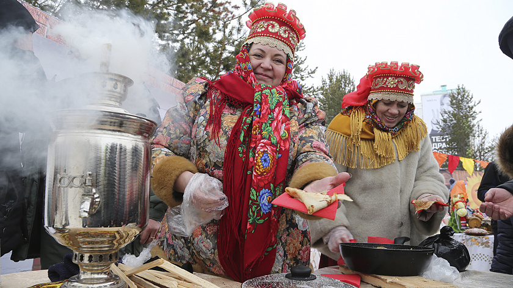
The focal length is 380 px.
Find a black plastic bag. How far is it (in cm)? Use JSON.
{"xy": [449, 248], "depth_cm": 164.6}
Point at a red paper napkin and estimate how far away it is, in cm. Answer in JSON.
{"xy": [303, 208], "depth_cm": 110.2}
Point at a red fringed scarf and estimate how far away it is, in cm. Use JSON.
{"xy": [251, 166], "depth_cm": 148.6}
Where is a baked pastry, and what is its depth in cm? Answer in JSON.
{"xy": [315, 199], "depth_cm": 113.2}
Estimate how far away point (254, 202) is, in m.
1.45
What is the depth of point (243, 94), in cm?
161.8
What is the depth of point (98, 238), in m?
0.84
